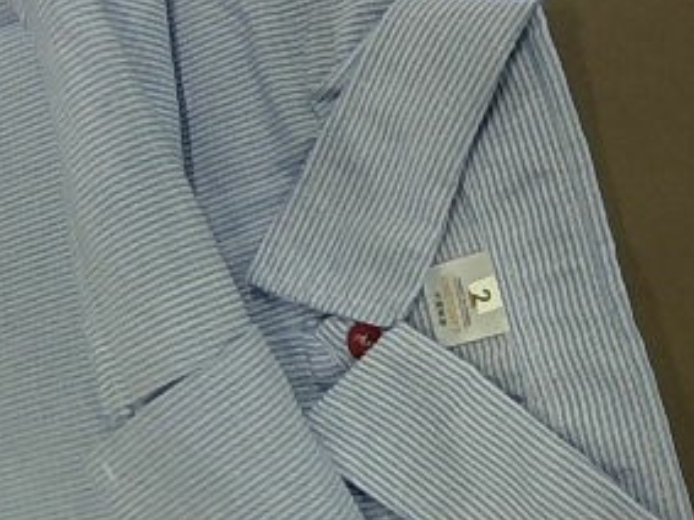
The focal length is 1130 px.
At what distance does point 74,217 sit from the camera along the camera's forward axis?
13.87 inches

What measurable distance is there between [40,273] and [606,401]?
0.196 metres

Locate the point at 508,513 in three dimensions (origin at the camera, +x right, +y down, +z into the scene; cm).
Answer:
(4.6, 7.3, 32.8)

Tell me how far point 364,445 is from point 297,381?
31 mm

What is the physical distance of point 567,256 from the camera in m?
0.331

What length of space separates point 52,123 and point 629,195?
0.593ft

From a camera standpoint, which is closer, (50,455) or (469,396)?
(469,396)

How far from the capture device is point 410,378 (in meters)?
0.338

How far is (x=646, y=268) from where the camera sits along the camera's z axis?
331 mm

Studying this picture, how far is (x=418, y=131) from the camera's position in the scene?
0.341m

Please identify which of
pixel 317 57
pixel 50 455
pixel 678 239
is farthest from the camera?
pixel 50 455

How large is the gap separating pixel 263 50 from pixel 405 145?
6.1 centimetres

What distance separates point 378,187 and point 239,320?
0.191ft

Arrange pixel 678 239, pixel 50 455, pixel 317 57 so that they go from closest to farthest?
1. pixel 678 239
2. pixel 317 57
3. pixel 50 455

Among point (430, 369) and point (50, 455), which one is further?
point (50, 455)

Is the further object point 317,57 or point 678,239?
point 317,57

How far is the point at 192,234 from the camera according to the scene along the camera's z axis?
34.3 centimetres

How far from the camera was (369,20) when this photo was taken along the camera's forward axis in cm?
35.1

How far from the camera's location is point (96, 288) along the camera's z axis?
13.62 inches

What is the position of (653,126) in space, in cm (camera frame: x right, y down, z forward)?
(8.9, -3.9, 33.0)

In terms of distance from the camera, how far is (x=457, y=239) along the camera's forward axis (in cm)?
33.9

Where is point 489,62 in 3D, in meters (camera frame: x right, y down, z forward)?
(0.042, -0.058, 0.333)

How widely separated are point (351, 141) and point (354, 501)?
110 millimetres
